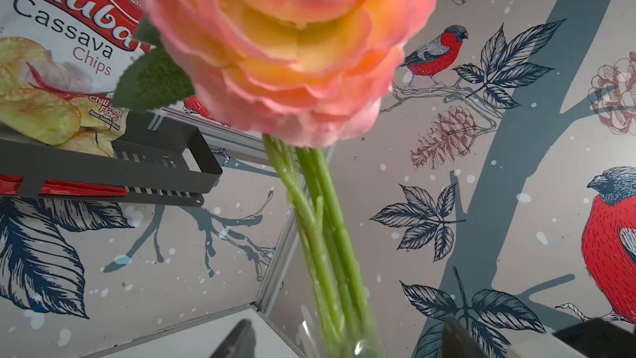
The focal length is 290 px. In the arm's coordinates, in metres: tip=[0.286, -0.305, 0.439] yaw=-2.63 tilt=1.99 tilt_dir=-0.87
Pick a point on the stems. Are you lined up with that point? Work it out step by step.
Stems: at (332, 269)
Where the gripper would land if it went straight down: (340, 344)
Error right in the picture ≈ -0.011 m
Error up in the picture ≈ 0.007 m
Picture right, in the arm's axes = (cos(yaw), sin(yaw)) = (cos(-2.63), sin(-2.63)) = (-0.872, -0.490)
Picture up, in the arm's axes = (-sin(yaw), cos(yaw)) = (0.490, -0.872)
Move = error right × picture right + error up × picture up = -0.011 × (-0.872, -0.490) + 0.007 × (0.490, -0.872) = (0.013, -0.001) m
New position = tip + move = (0.286, -0.305) + (0.013, -0.001) = (0.299, -0.306) m
Distance to move = √(0.013² + (-0.001)²) = 0.013 m
Lined up (within 0.02 m)? 0.013 < 0.02, so yes
